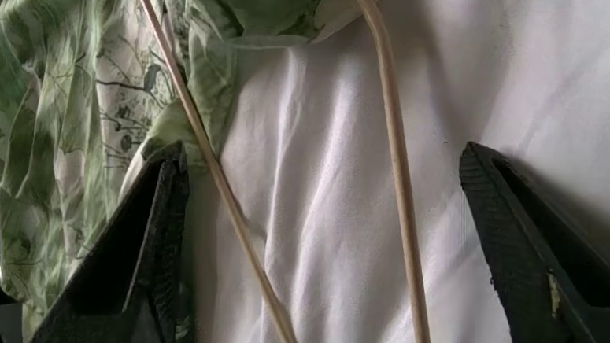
Euclidean point (x=244, y=26)–point (x=566, y=127) (meters): 0.093
sensor-to-point (x=45, y=103) distance (meters): 0.369
lens-to-point (x=244, y=26) distance (meters): 0.153
point (x=540, y=153) depth (from camera) (meters): 0.115
shallower of point (x=279, y=214) and point (x=492, y=73): point (x=492, y=73)
distance between point (x=540, y=153) and point (x=492, y=73) (meters): 0.022
